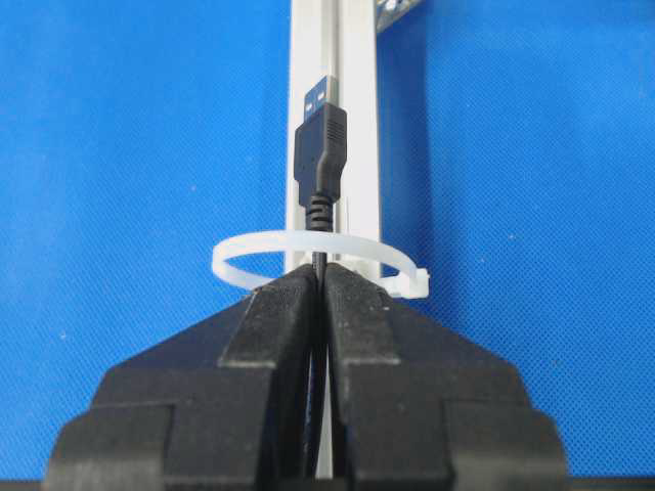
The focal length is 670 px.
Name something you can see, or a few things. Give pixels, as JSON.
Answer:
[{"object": "wire", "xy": [319, 174]}]

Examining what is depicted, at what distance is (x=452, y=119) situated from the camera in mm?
248

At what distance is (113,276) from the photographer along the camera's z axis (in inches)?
8.88

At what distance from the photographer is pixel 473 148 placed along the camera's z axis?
242 millimetres

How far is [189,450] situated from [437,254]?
0.168 meters

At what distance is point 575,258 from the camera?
223 millimetres

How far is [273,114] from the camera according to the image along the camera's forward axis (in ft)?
0.821

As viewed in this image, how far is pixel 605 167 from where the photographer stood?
23.6 centimetres

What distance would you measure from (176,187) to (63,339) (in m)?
0.065

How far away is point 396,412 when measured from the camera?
0.242 feet

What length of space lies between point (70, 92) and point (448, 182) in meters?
0.150

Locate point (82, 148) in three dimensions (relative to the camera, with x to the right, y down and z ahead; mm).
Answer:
(-90, -40, 248)

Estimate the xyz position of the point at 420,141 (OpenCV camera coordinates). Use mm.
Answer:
(36, -42, 244)

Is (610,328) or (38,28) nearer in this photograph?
(610,328)

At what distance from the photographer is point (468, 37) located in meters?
0.262

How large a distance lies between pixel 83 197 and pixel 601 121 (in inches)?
7.49

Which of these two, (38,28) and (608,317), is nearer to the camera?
(608,317)
